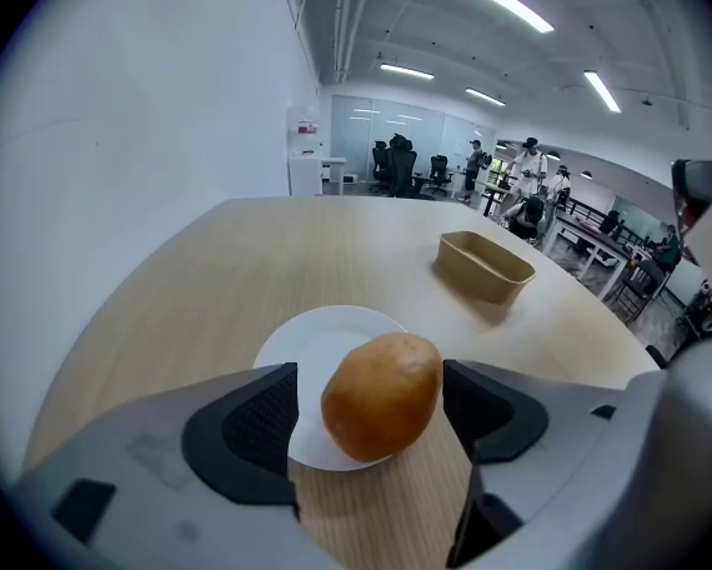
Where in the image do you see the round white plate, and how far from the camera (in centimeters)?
(325, 340), 18.4 centimeters

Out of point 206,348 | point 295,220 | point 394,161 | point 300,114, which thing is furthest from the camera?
point 394,161

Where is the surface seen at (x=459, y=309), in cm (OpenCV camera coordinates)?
(13.4, 3.4, 22.7)

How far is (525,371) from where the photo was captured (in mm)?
152

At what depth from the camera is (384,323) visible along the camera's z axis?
7.92 inches

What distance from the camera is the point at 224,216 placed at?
1.501 ft

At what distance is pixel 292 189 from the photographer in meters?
1.538

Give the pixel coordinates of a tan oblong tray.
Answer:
(484,265)

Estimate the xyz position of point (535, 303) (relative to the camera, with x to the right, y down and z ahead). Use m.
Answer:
(0.293, 0.035, 0.235)

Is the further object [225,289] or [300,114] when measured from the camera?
[300,114]

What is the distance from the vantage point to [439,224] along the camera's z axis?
0.474m

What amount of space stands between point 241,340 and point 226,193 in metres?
0.693

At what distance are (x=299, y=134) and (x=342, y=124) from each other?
136.23 inches

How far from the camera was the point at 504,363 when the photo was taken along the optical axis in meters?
0.163

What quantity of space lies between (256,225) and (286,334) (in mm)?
337

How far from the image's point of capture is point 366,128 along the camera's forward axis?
11.986 ft

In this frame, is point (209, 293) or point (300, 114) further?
point (300, 114)

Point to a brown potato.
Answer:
(382,394)

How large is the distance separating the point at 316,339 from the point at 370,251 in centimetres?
19.7

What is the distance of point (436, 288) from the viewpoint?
0.850 ft
